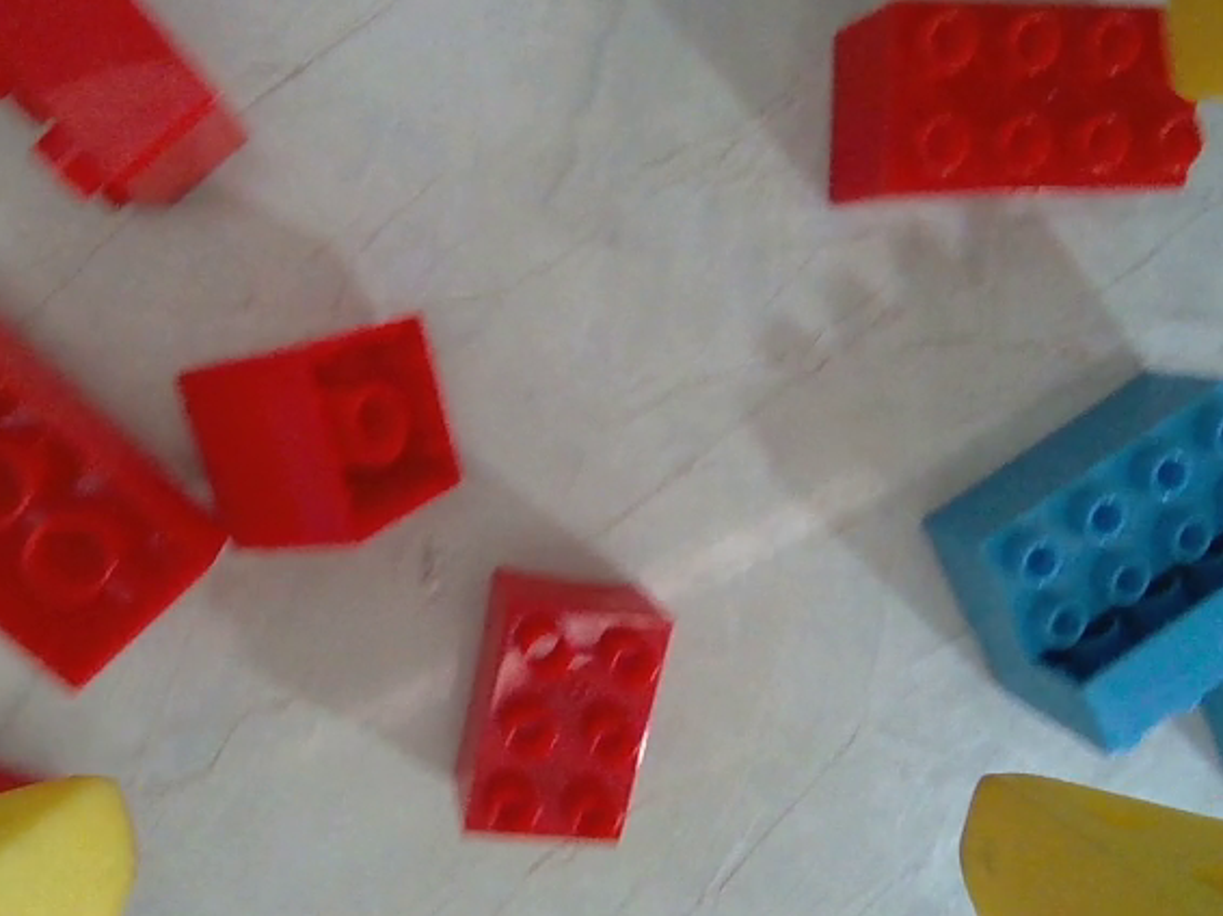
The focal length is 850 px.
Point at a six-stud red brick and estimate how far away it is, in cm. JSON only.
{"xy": [565, 703], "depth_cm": 15.6}
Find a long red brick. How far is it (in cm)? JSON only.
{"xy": [14, 497], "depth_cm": 12.8}
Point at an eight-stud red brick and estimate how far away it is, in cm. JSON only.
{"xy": [1008, 98], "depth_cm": 14.5}
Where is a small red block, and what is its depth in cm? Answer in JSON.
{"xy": [320, 428], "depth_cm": 12.6}
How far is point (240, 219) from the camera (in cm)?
14.5
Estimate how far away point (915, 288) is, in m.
0.172
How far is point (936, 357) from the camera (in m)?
0.177
